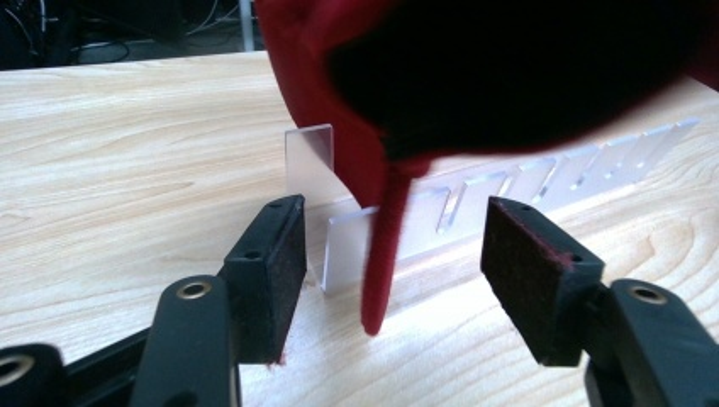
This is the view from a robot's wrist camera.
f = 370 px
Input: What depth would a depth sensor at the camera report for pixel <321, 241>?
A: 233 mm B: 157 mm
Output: A
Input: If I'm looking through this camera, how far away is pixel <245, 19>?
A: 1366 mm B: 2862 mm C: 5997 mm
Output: A
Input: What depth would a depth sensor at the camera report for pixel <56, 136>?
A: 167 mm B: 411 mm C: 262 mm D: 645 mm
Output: C
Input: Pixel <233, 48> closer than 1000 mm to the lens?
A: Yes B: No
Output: B
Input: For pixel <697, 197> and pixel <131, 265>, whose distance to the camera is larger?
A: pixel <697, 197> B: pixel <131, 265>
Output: A
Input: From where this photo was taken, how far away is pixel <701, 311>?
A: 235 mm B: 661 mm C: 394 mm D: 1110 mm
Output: A
